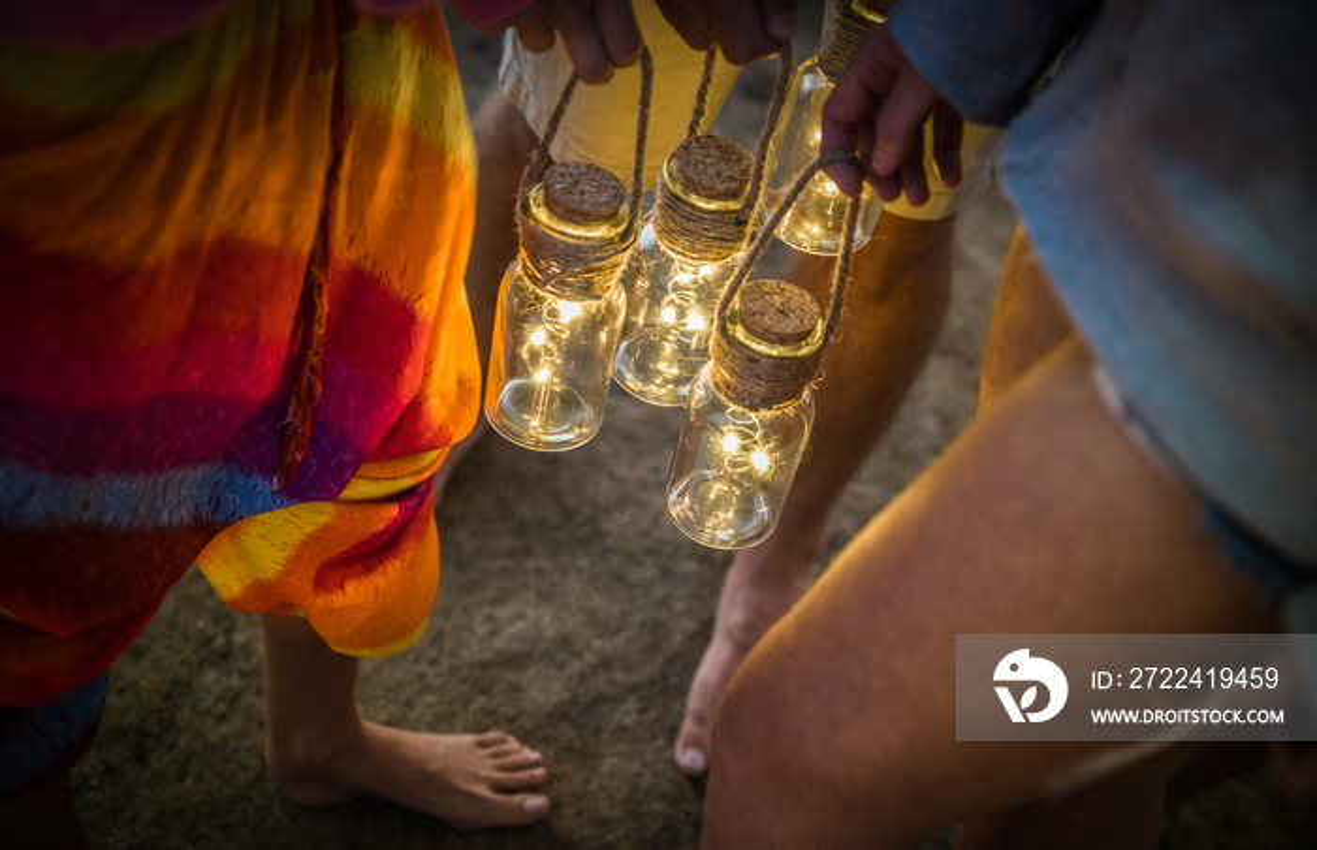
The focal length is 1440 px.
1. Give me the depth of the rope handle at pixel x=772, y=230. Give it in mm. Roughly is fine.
623
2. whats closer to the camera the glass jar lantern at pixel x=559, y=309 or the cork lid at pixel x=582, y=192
cork lid
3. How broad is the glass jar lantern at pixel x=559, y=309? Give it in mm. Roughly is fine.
65
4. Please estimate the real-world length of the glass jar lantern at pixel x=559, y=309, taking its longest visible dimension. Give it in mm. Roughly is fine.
148
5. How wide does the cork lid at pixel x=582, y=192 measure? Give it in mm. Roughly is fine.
36
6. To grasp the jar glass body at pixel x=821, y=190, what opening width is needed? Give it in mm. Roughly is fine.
59
